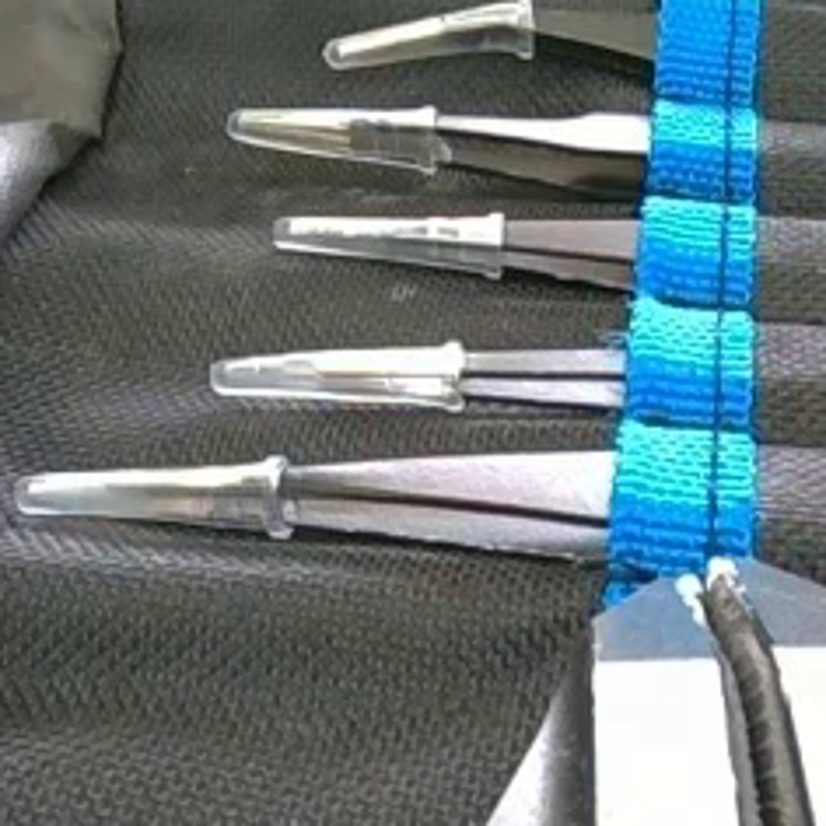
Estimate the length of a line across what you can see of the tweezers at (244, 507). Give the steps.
Actual size ≈ 5.3 cm
Opposite edges: (19, 507), (607, 507)
Size in pixels = 607 − 19 = 588 px
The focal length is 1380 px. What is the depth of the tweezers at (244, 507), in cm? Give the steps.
Distance from the camera = focal length × actual size ÷ size in pixels = 1380 × 5.3 ÷ 588 = 12.4 cm
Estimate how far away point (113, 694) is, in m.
0.114
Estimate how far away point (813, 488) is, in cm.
12.0
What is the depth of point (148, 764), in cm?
11.0
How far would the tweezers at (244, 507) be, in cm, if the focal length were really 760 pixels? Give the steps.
Distance from the camera = focal length × actual size ÷ size in pixels = 760 × 5.3 ÷ 588 = 6.9 cm
